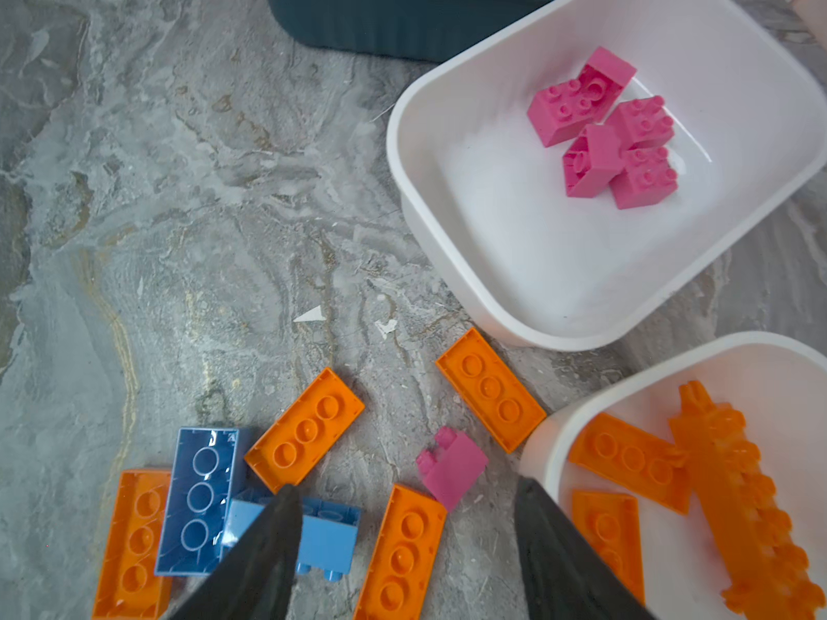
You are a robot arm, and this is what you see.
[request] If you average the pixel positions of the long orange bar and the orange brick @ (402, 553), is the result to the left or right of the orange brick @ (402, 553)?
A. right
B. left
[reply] A
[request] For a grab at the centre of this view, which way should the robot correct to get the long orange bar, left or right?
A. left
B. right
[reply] B
